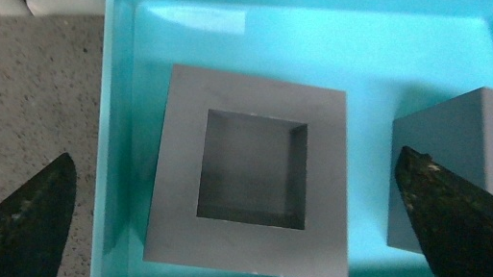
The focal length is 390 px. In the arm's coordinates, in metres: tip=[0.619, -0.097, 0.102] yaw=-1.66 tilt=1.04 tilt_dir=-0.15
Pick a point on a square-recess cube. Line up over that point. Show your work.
Square-recess cube: at (250, 199)
Where the gripper would land: (196, 219)
Error right in the image ≈ 0.026 m
Error up in the image ≈ 0.011 m
Image right, in the arm's axes = (cos(yaw), sin(yaw)) = (cos(-1.66), sin(-1.66)) = (-0.089, -0.996)
Image up, in the arm's axes = (-sin(yaw), cos(yaw)) = (0.996, -0.089)
Move = error right × image right + error up × image up = 0.026 × (-0.089, -0.996) + 0.011 × (0.996, -0.089) = (0.009, -0.027) m
Goal = tip + move = (0.619, -0.097) + (0.009, -0.027) = (0.628, -0.124) m
Distance to move = √(0.009² + (-0.027)²) = 0.028 m
Lined up before the move (within 0.02 m)? 0.028 ≥ 0.02, so no
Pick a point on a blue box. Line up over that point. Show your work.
Blue box: at (372, 2)
Where the gripper would land: (196, 219)
Error right in the image ≈ 0.138 m
Error up in the image ≈ 0.173 m
Image right, in the arm's axes = (cos(yaw), sin(yaw)) = (cos(-1.66), sin(-1.66)) = (-0.089, -0.996)
Image up, in the arm's axes = (-sin(yaw), cos(yaw)) = (0.996, -0.089)
Move = error right × image right + error up × image up = 0.138 × (-0.089, -0.996) + 0.173 × (0.996, -0.089) = (0.160, -0.153) m
Goal = tip + move = (0.619, -0.097) + (0.160, -0.153) = (0.779, -0.250) m
Distance to move = √(0.160² + (-0.153)²) = 0.221 m
Lined up before the move (within 0.02 m)? 0.221 ≥ 0.02, so no
